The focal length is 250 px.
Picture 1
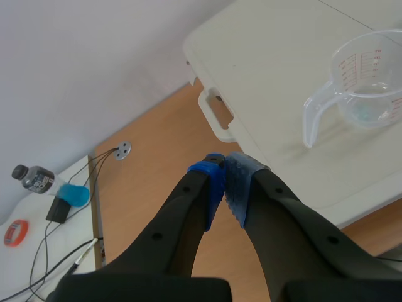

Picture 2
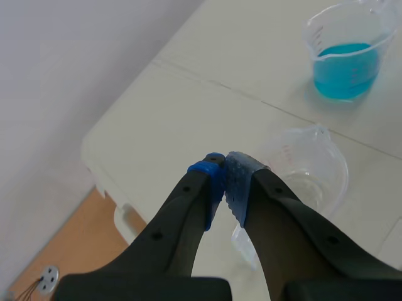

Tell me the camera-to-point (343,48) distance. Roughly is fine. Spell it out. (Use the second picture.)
Thirteen inches.
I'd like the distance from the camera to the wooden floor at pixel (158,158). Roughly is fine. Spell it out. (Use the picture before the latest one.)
Thirty inches.
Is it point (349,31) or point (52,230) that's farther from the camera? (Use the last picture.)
Point (52,230).
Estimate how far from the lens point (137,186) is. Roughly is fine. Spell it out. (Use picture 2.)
Sixteen inches.
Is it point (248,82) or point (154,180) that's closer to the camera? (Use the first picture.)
Point (248,82).
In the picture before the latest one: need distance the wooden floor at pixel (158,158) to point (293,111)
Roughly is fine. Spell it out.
Nineteen inches.
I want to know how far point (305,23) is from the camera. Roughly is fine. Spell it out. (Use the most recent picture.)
Sixteen inches.
